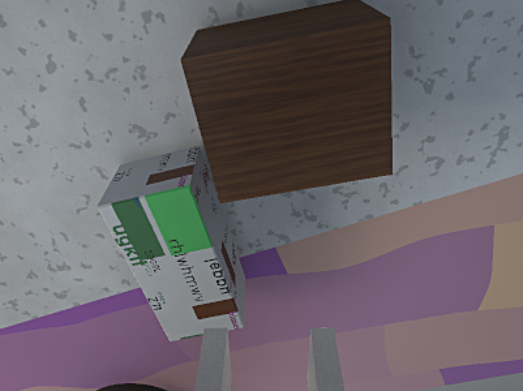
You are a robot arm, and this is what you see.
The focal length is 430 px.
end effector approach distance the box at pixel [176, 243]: 9.5 cm
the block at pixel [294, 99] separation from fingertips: 9.0 cm
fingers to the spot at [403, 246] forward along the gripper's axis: 14.2 cm
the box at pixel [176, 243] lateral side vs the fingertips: left
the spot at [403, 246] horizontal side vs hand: right
